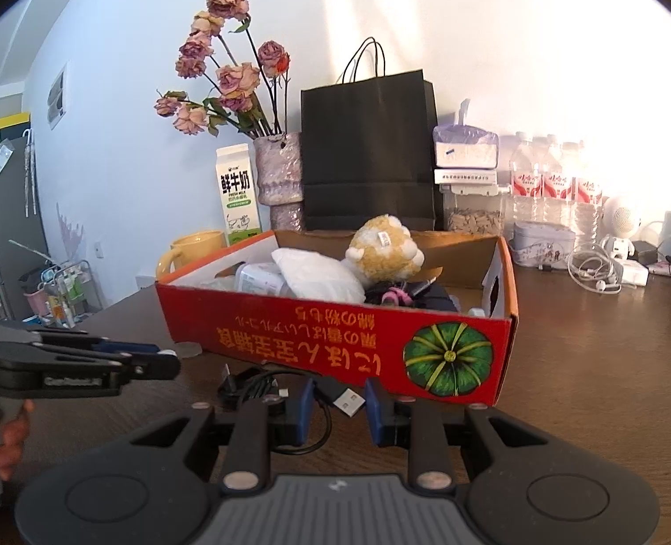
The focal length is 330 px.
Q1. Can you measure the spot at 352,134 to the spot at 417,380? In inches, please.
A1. approx. 19.1 inches

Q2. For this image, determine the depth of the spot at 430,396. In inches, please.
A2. approx. 8.3 inches

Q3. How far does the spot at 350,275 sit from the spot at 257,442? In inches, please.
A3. approx. 10.8 inches

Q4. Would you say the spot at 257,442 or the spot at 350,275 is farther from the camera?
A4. the spot at 350,275

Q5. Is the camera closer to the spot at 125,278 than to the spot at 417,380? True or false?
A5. false

